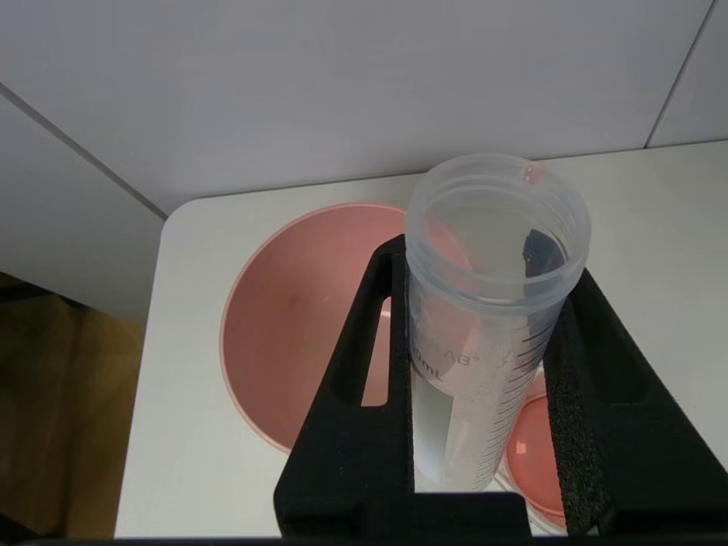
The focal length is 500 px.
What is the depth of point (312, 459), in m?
0.07
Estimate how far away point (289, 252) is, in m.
0.32
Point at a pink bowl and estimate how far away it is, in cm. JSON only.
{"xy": [301, 273], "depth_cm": 33.2}
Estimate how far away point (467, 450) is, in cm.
13.1
